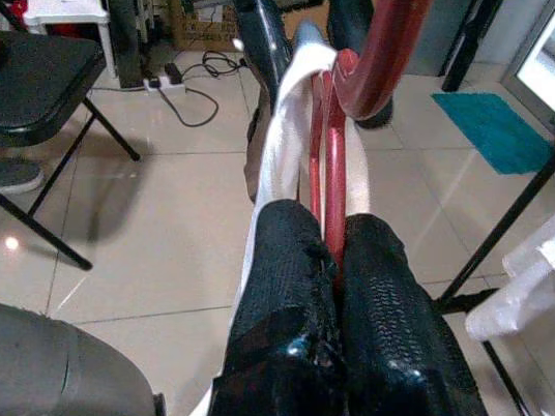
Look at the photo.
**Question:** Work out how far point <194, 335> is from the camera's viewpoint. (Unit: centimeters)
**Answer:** 91.5 centimeters

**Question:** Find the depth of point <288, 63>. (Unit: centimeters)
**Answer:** 15.2 centimeters

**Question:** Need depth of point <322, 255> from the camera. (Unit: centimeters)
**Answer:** 7.3 centimeters

